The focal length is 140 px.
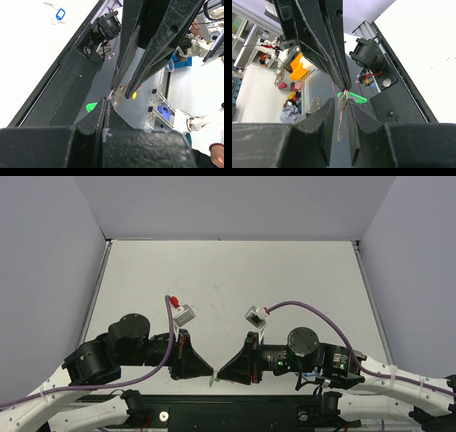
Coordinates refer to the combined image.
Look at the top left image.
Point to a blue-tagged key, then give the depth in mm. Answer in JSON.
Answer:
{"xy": [60, 14], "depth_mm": 475}

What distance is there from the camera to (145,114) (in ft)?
2.390

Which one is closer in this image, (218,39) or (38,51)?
(38,51)

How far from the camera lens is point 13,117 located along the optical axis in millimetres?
345

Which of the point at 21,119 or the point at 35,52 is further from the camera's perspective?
the point at 35,52

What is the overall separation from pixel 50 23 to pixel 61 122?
320 millimetres

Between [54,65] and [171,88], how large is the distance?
2.541 m

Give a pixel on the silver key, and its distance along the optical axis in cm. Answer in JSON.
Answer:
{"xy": [117, 97], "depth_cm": 15.6}

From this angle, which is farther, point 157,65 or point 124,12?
point 157,65

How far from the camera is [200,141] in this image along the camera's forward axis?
1.817 m

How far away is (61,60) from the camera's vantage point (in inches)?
17.93

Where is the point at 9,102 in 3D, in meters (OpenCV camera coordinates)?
(-0.257, 0.042, 0.342)

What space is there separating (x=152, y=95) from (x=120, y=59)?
698 millimetres

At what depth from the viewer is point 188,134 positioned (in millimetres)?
1828

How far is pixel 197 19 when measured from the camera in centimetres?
64.9

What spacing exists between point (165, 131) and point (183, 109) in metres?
2.502

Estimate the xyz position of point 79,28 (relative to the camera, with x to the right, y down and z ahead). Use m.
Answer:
(-0.122, -0.218, 0.523)

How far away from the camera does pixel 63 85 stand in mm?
445

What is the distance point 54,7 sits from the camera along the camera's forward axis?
463 millimetres
